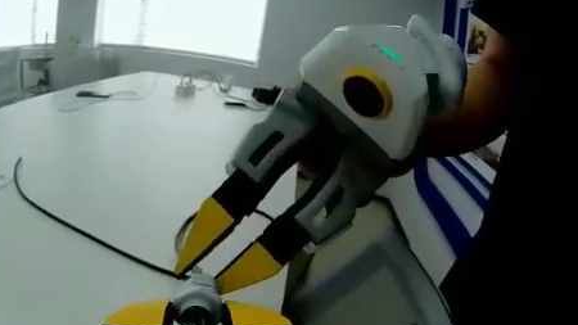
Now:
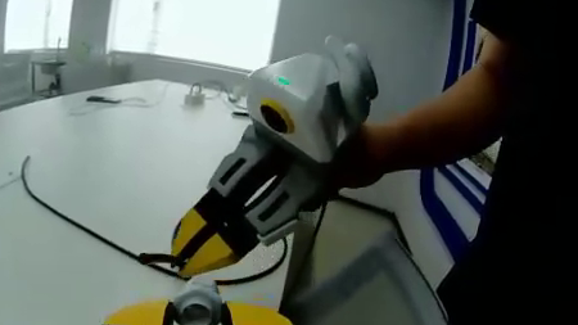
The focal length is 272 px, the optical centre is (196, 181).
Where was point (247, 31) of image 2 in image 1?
[236, 20]
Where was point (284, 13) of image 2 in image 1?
[273, 1]
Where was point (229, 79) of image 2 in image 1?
[219, 68]
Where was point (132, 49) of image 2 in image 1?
[121, 41]
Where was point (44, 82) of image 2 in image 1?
[33, 79]
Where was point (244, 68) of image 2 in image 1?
[234, 57]
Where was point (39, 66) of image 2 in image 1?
[27, 62]
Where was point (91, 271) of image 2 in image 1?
[91, 276]
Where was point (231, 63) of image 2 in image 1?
[221, 52]
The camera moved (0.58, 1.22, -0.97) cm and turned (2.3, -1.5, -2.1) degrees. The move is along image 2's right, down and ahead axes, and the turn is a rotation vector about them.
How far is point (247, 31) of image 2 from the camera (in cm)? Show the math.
In image 1: (236, 20)
Lens distortion: too large to triangulate
Depth by eye ≈ 207.2 cm
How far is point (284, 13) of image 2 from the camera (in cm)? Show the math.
In image 1: (273, 1)
Lens distortion: too large to triangulate
Depth by eye ≈ 183.6 cm
